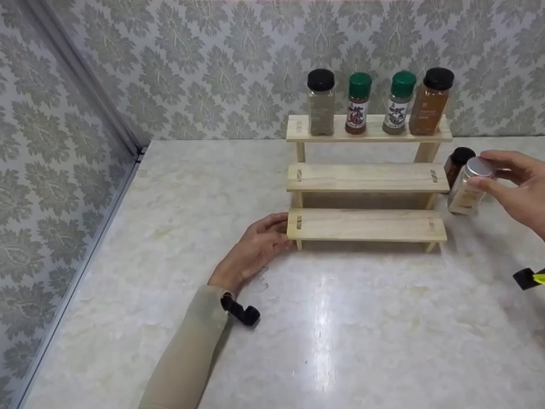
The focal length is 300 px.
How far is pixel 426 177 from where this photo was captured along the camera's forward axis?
0.52 m

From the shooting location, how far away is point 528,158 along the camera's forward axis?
1.245ft

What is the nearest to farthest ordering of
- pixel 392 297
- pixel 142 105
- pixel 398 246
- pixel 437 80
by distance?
1. pixel 437 80
2. pixel 392 297
3. pixel 398 246
4. pixel 142 105

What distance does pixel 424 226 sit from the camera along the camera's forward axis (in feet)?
1.74

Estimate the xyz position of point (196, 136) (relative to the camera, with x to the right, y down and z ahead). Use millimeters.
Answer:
(-198, -180, 820)

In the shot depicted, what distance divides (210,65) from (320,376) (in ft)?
2.05

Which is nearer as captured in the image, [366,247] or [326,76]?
[326,76]

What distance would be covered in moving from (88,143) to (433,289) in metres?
0.79

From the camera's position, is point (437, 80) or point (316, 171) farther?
point (316, 171)

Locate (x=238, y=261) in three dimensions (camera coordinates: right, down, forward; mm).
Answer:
(-58, 99, 530)

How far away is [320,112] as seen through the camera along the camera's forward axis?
1.597ft

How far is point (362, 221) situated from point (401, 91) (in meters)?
0.23

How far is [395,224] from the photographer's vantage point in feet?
1.77

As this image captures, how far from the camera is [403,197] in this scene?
2.060ft

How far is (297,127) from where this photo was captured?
55.3 centimetres

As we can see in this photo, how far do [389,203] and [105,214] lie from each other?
67.3 centimetres

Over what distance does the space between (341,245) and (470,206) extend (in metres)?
0.24

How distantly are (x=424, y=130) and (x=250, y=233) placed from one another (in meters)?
0.36

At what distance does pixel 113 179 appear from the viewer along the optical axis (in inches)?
32.15

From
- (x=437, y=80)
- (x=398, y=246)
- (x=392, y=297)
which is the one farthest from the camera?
(x=398, y=246)

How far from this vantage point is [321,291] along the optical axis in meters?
0.54

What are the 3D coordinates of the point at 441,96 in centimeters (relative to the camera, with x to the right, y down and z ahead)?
(26.5, -17.0, 44.3)
